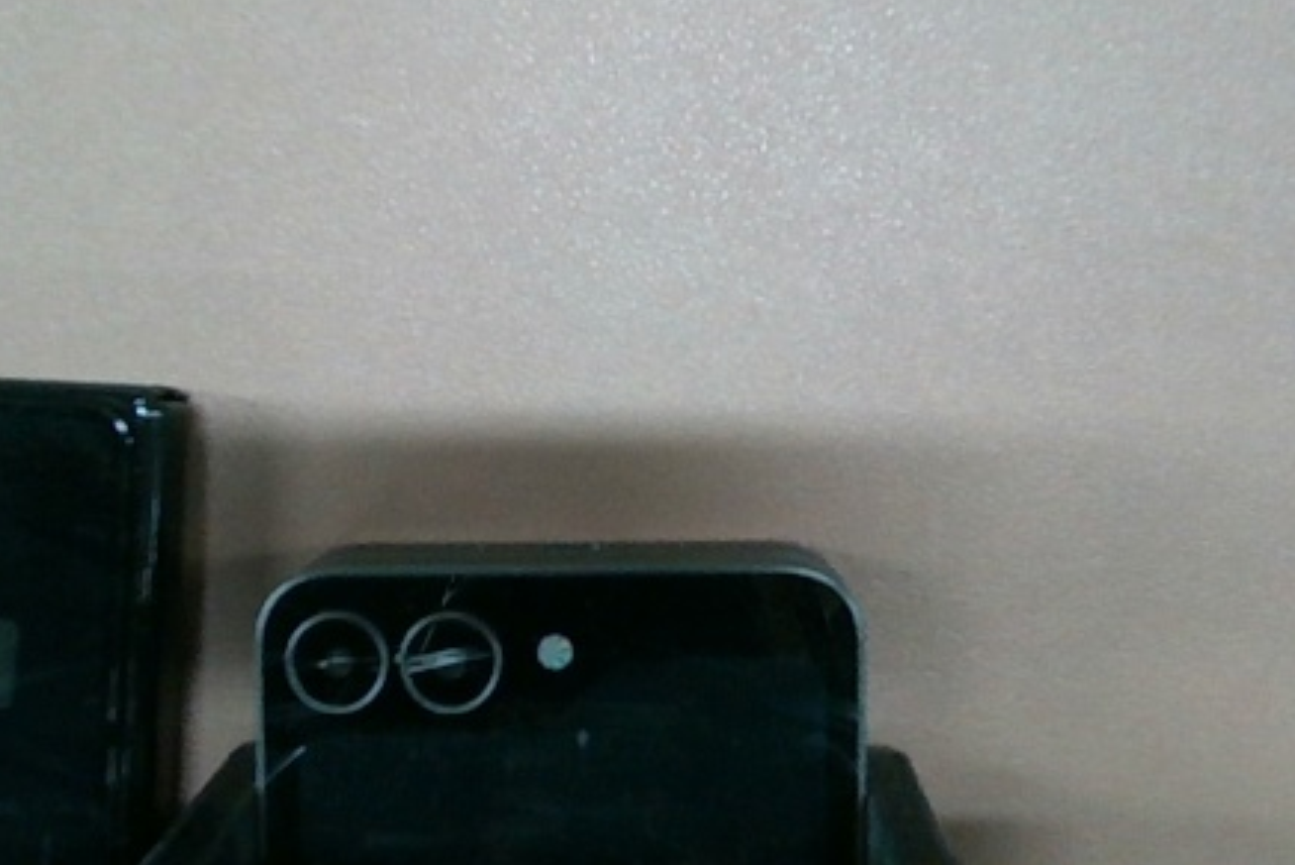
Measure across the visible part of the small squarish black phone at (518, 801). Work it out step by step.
Real size ≈ 6.8 cm
Edges: (265, 801), (859, 801)
Apparent size = 859 − 265 = 594 px
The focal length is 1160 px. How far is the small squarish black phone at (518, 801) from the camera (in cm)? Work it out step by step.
Distance = focal length × real size / apparent size = 1160 × 6.8 / 594 = 13.3 cm
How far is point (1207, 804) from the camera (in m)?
0.15
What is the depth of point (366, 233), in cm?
14.6
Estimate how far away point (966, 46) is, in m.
0.15
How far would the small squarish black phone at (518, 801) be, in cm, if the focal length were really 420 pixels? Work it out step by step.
Distance = focal length × real size / apparent size = 420 × 6.8 / 594 = 4.8 cm
